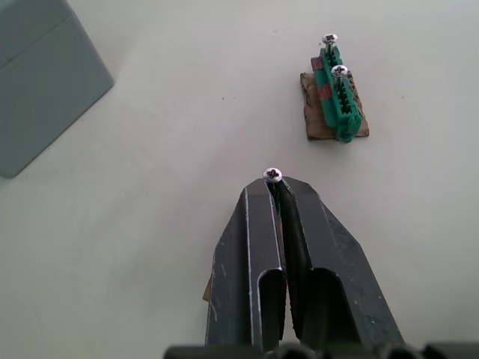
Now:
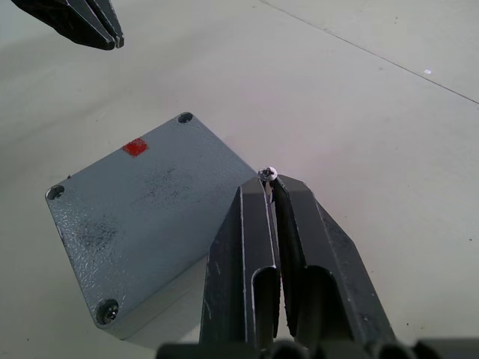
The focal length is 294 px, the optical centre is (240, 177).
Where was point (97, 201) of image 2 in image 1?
out of view
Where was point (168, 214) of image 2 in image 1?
out of view
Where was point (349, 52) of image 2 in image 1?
out of view
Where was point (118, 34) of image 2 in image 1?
out of view
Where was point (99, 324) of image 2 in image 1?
out of view
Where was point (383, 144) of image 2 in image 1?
out of view
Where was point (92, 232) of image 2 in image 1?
out of view
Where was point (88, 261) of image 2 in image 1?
out of view
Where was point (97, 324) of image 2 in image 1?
out of view
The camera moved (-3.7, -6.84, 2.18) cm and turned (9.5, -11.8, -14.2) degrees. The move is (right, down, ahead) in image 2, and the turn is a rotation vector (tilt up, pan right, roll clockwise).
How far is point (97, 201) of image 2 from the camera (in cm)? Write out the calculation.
In image 1: out of view, so can't triangulate
Estimated depth ≈ 12.2 cm
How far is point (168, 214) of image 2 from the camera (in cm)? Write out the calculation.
In image 1: out of view, so can't triangulate
Estimated depth ≈ 11.5 cm
